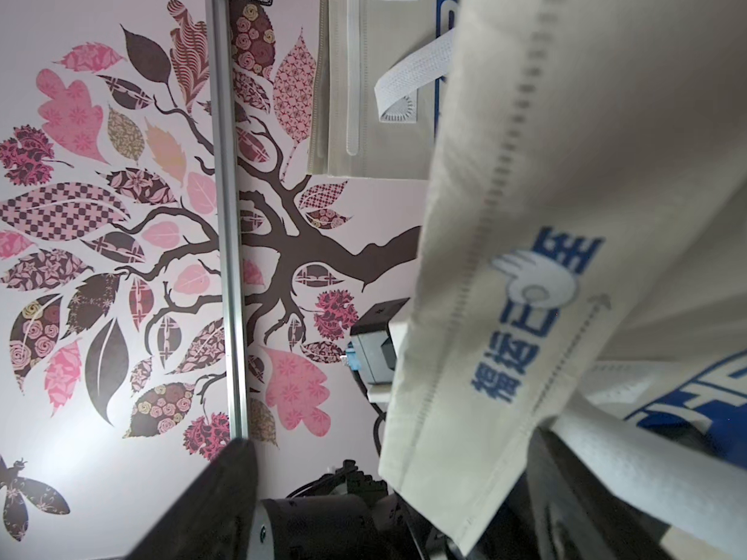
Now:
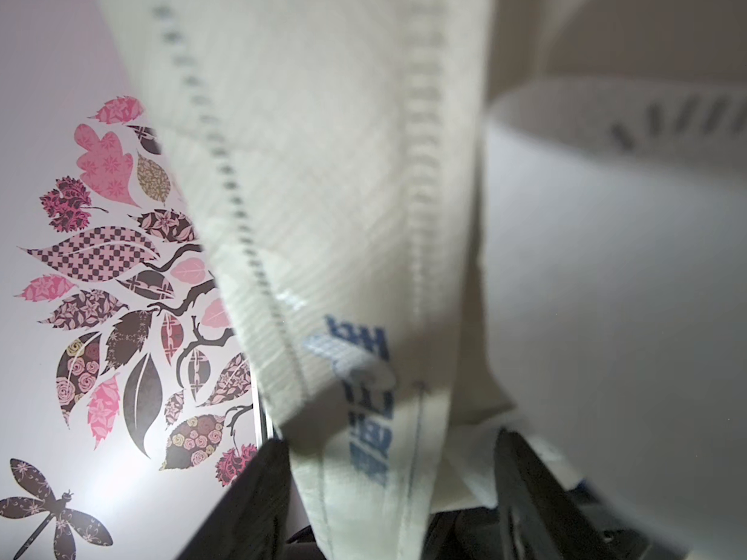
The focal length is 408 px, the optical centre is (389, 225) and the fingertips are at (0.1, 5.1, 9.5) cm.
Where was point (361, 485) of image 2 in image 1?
[474, 405]
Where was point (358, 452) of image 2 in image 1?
[487, 372]
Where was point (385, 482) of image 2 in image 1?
[511, 397]
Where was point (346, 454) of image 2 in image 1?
[469, 375]
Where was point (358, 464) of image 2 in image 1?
[482, 383]
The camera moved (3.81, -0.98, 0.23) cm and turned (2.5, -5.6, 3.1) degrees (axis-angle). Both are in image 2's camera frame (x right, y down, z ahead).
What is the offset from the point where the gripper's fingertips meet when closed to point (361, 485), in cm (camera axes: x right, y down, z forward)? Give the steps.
Match in image 1: (474, 405)
Lens distortion: small
Without the rotation = (474, 405) rotated by (-2.5, 5.6, -3.1) degrees = (530, 426)
Parallax in x = 530 - 361 = 169 px
Pixels from centre = 530 - 389 = 141 px
Depth = (focal length · move right - pixels from centre · move ahead) / parallax = (408 · 3.81 - 141 · 0.23) / 169 = (1554.48 - 32.43) / 169 = 1522.05 / 169 = 9.0 cm
Right of the camera ≈ -0.6 cm
Down from the camera ≈ 5.4 cm
From the fingertips = (right, down, depth) - fingertips = (-0.6, 5.4, 9.0) - (0.1, 5.1, 9.5) = (-0.7, 0.3, -0.5) cm
Between the fingers? yes
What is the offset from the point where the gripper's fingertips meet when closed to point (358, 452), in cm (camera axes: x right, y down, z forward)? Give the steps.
Match in image 1: (487, 372)
Lens distortion: small
Without the rotation = (487, 372) rotated by (-2.5, 5.6, -3.1) degrees = (541, 390)
Parallax in x = 541 - 358 = 183 px
Pixels from centre = 541 - 389 = 152 px
Depth = (focal length · move right - pixels from centre · move ahead) / parallax = (408 · 3.81 - 152 · 0.23) / 183 = (1554.48 - 34.96) / 183 = 1519.52 / 183 = 8.3 cm
Right of the camera ≈ -0.6 cm
Down from the camera ≈ 4.3 cm
From the fingertips = (right, down, depth) - fingertips = (-0.6, 4.3, 8.3) - (0.1, 5.1, 9.5) = (-0.7, -0.8, -1.2) cm
Between the fingers? maybe
